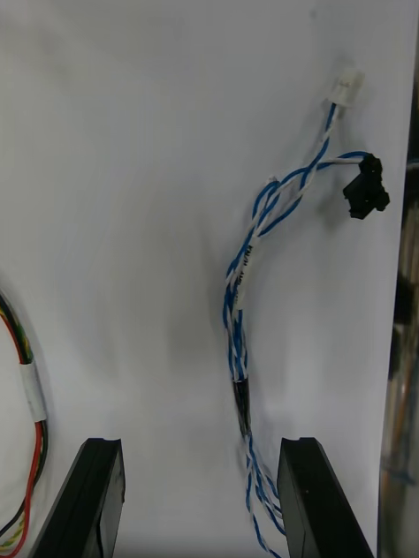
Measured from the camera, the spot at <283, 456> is 10 centimetres away.
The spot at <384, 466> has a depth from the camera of 12 centimetres.
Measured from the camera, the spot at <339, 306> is 11 centimetres away.
